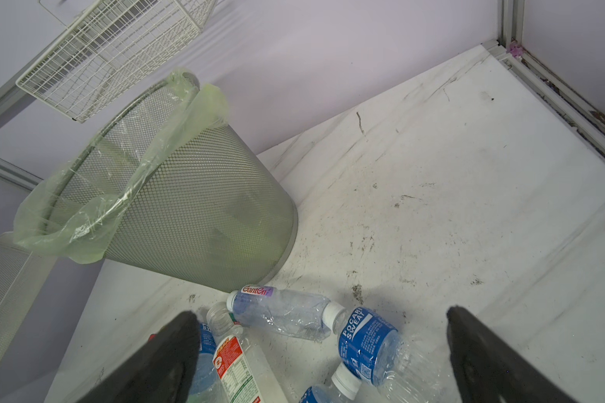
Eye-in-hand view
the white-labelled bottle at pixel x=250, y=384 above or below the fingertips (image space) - below
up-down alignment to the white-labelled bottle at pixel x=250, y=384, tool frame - down by 270 mm
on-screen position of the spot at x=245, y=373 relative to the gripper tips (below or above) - below
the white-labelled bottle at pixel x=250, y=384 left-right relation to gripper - left
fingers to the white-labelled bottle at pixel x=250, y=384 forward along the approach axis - 114 mm
